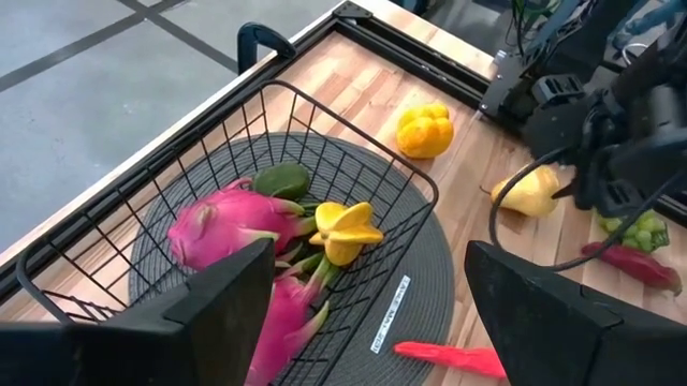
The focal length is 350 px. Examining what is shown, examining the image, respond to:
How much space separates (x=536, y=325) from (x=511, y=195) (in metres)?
0.463

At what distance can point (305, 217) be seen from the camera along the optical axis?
0.413 meters

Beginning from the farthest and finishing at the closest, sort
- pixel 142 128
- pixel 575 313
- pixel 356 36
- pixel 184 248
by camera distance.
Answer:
pixel 142 128 → pixel 356 36 → pixel 184 248 → pixel 575 313

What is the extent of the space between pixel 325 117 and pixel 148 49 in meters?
1.785

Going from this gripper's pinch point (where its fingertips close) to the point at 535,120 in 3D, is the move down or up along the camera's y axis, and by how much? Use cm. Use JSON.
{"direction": "up", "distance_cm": 10.6}

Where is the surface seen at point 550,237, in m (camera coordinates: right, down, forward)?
(0.301, 0.061, 0.508)

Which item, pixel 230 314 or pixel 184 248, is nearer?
pixel 230 314

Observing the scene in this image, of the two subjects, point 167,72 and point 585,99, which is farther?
point 167,72

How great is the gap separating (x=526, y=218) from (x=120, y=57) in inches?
80.53

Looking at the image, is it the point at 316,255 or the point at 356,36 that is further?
the point at 356,36

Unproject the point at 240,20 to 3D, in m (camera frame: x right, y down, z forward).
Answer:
(-0.645, -1.080, 2.126)

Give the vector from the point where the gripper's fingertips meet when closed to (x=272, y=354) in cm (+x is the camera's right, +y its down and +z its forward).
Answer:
(-7.0, 11.1, 17.4)

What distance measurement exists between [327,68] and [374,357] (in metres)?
0.460

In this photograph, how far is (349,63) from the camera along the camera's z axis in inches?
24.35

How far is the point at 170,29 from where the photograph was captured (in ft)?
6.417

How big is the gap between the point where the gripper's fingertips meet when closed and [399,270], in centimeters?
33.4

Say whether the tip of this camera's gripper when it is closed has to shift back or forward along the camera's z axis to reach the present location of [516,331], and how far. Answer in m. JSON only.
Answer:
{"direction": "back", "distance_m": 0.028}

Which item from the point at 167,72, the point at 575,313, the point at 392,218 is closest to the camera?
the point at 575,313

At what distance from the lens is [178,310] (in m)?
0.062

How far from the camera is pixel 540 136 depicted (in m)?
0.389

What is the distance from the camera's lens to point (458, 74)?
0.649 metres

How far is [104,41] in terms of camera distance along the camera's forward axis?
180.7 centimetres

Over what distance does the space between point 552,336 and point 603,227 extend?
23.28 inches

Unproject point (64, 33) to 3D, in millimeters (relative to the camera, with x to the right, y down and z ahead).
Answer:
(-1450, -839, 1775)

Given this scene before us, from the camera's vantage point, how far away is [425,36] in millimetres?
714

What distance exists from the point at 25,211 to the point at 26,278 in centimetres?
142.2

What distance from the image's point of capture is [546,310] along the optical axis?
2.83 inches
